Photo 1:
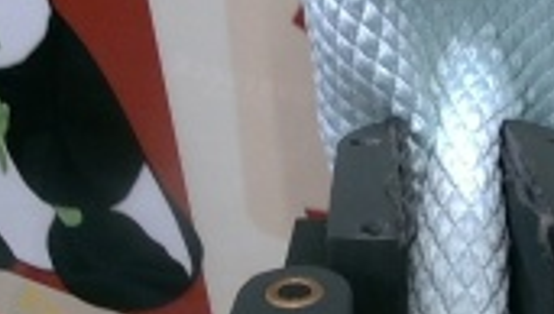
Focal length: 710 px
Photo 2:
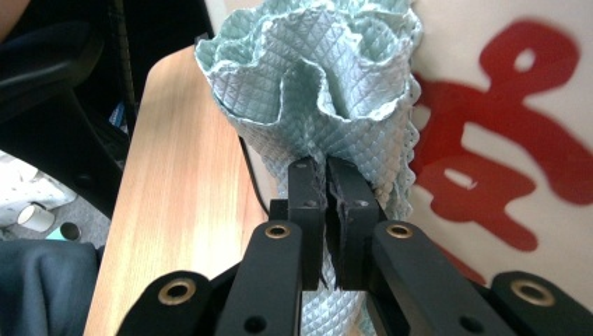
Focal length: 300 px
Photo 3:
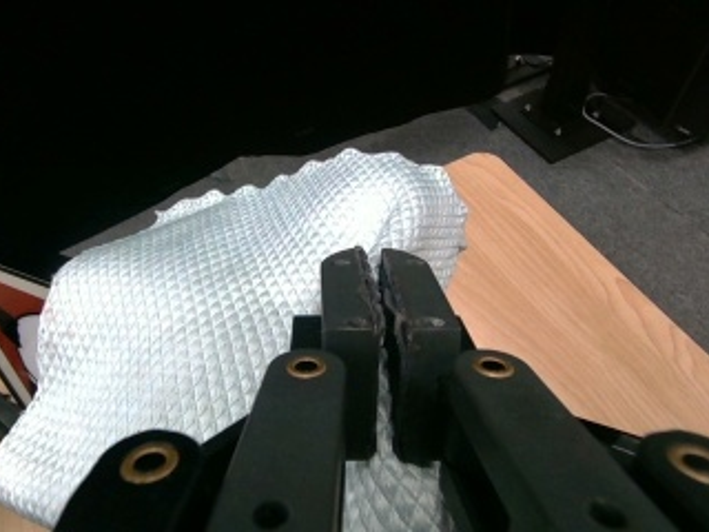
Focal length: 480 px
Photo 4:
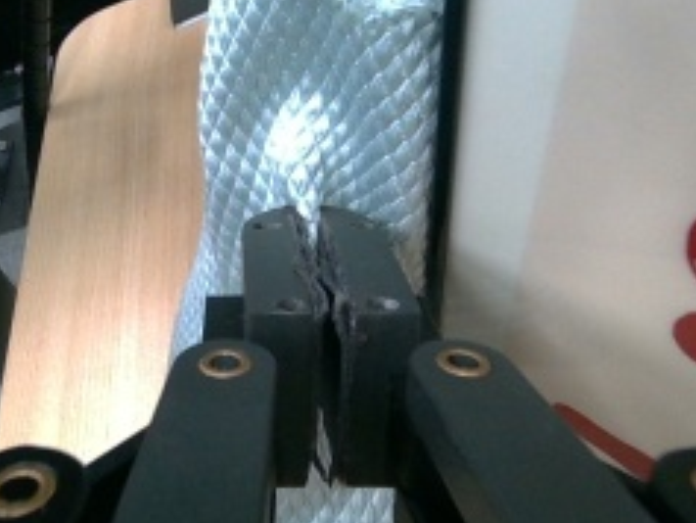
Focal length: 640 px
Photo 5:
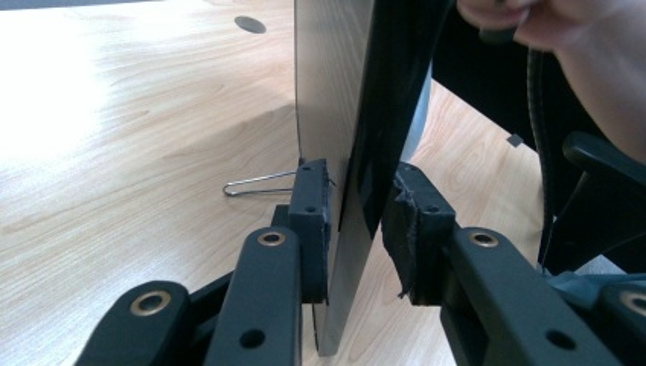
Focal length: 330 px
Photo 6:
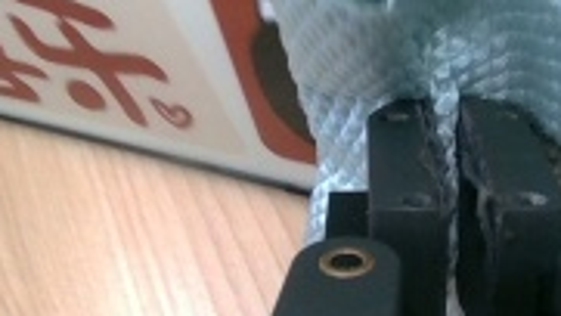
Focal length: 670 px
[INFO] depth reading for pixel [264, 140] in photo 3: 126.0 cm
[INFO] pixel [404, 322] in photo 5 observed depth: 27.0 cm
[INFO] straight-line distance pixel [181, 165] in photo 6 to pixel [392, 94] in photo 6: 11.6 cm
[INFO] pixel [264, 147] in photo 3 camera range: 127.2 cm
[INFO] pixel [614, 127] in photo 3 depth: 142.4 cm
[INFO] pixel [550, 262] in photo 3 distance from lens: 46.2 cm
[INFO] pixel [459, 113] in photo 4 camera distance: 7.9 cm
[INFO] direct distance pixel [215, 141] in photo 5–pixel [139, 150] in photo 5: 6.8 cm
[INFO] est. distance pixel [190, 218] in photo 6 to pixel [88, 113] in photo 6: 4.2 cm
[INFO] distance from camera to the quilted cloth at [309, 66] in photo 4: 9.5 cm
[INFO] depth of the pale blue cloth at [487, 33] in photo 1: 9.6 cm
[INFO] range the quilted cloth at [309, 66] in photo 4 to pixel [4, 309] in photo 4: 30.1 cm
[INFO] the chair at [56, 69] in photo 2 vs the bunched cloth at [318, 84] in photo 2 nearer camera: The bunched cloth
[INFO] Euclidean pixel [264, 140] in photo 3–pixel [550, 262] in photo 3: 96.1 cm
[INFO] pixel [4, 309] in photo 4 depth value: 32.8 cm
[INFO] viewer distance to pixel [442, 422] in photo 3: 7.7 cm
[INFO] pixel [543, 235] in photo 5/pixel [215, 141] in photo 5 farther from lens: Pixel [543, 235] in photo 5
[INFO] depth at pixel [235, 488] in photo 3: 5.0 cm
